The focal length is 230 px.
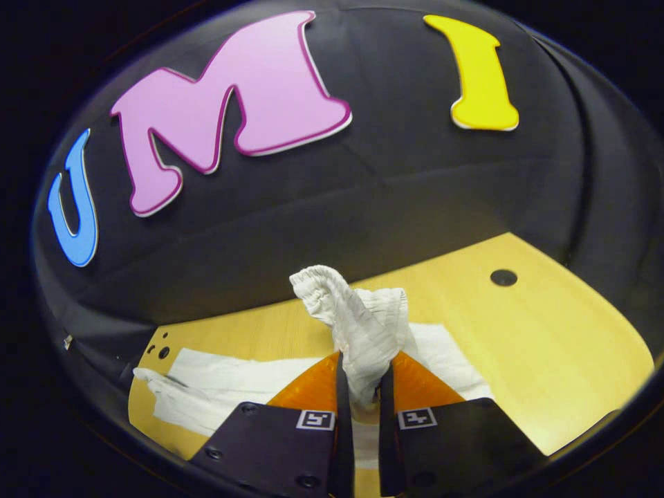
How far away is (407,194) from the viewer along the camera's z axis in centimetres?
37.9

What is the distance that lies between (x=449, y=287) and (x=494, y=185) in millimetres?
280

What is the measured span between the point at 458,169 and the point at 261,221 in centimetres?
38.3

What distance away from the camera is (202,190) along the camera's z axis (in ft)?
1.062

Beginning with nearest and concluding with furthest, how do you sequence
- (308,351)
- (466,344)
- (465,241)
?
(466,344)
(308,351)
(465,241)

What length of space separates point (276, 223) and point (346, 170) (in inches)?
6.37

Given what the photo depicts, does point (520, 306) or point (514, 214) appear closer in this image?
point (520, 306)

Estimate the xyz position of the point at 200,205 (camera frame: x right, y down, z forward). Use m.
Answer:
(-0.239, -0.087, 0.341)

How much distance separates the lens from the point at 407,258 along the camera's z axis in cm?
48.9

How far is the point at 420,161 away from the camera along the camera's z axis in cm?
33.2

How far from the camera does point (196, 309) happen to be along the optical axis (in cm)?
51.1

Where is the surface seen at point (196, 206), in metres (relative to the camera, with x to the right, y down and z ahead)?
(-0.246, -0.087, 0.341)

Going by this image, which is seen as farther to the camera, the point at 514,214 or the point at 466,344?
the point at 514,214

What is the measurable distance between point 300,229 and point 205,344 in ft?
1.309

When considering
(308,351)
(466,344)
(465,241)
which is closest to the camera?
(466,344)

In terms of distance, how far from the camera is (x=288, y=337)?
0.408m

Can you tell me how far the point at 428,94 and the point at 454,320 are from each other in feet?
1.433

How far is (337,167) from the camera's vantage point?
0.330 m

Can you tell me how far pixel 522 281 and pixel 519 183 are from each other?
26.6cm

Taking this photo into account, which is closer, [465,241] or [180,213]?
[180,213]

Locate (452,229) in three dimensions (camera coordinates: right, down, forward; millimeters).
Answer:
(269, -53, 446)

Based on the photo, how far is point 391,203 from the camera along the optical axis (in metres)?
0.389

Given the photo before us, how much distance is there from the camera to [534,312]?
256 millimetres
